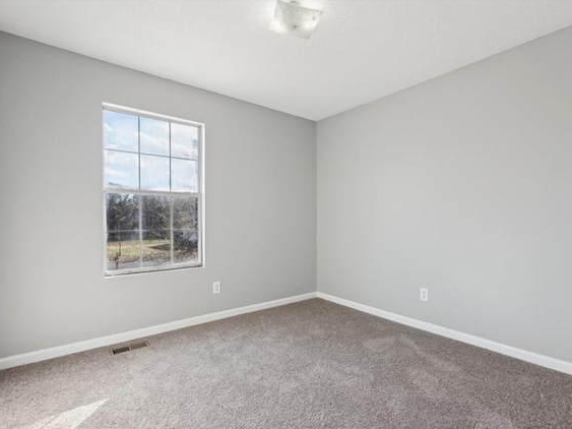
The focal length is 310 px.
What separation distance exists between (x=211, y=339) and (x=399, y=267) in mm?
2056

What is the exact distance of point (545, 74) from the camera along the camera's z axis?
7.62ft

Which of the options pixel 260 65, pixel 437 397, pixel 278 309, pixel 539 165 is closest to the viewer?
pixel 437 397

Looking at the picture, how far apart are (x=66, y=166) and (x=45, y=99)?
0.54m

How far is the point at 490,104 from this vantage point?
104 inches

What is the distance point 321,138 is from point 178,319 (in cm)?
289

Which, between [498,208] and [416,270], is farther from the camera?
[416,270]

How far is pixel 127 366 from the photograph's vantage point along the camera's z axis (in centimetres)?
243

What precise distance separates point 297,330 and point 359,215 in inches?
61.4

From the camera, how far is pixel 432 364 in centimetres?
239

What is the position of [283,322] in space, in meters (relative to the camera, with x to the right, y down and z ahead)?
(-0.02, 1.17, 3.38)

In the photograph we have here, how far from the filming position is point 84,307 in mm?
2726

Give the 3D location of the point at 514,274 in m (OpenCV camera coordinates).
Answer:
(1.86, 0.49, 2.50)

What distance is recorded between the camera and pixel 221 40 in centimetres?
244

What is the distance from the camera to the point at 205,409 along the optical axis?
1888 mm

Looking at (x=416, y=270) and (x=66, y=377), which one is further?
(x=416, y=270)

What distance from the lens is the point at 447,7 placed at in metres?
2.03

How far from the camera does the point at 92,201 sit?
277cm

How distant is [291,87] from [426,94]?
1374 millimetres

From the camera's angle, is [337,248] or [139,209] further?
[337,248]

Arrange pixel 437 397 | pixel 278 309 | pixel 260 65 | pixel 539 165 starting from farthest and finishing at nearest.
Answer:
pixel 278 309 → pixel 260 65 → pixel 539 165 → pixel 437 397

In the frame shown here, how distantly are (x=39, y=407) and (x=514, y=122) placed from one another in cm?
388

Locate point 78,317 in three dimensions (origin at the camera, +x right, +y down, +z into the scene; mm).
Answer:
(-1741, 869, 2699)
